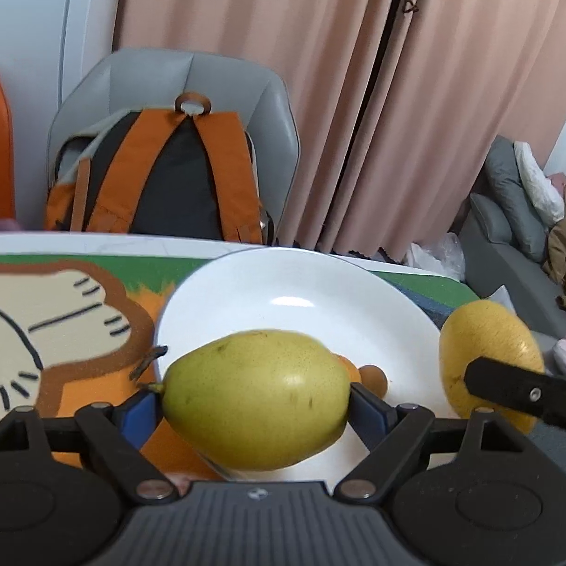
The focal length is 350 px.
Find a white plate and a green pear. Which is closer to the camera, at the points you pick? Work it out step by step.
White plate: pixel (320, 296), depth ≈ 27.2 cm
Green pear: pixel (255, 399), depth ≈ 11.2 cm
Comparison: 11.2 < 27.2
Closer: green pear
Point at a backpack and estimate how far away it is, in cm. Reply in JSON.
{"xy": [144, 171], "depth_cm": 48.1}
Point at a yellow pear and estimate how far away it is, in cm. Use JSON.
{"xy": [481, 327], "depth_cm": 14.6}
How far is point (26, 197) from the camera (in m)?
0.750
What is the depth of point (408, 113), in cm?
121.8
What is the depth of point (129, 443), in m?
0.075
